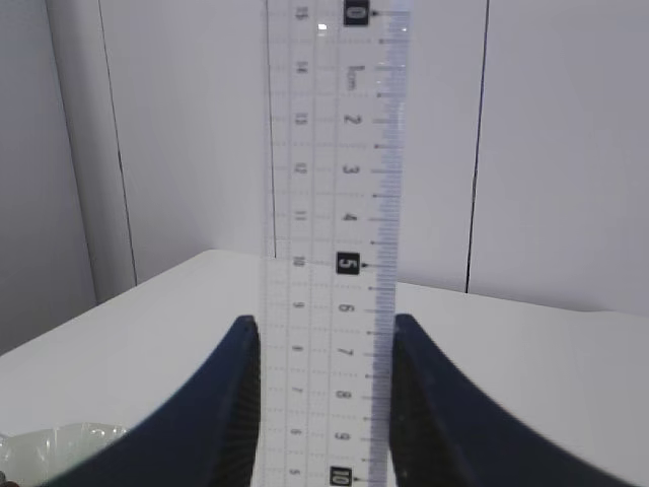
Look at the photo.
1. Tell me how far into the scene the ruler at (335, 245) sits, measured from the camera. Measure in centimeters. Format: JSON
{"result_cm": 10.7}
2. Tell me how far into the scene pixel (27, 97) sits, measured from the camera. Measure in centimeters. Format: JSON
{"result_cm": 121.9}
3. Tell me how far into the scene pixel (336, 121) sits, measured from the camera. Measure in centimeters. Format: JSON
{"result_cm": 10.3}
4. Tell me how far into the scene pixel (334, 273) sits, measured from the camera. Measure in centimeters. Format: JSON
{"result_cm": 10.8}
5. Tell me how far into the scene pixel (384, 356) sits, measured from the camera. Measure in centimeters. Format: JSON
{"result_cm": 11.0}
